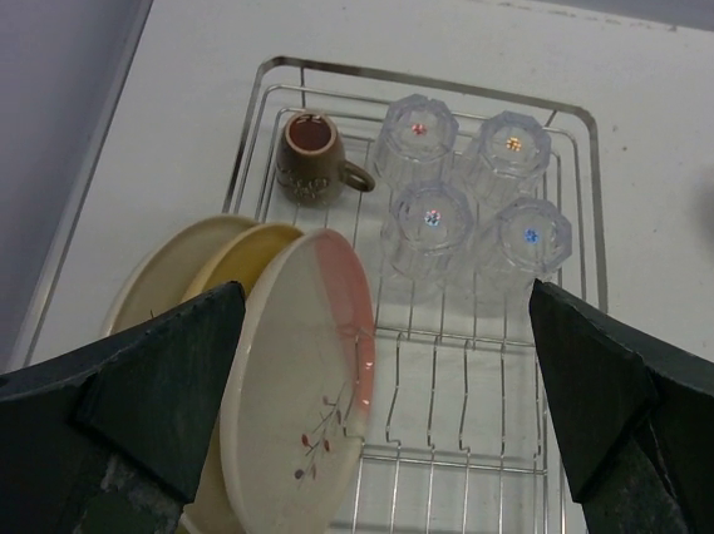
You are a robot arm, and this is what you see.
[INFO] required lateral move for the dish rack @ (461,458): right
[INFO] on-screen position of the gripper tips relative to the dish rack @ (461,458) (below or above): above
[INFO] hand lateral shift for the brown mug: left by 7.0 centimetres
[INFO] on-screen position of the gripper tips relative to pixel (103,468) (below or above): above
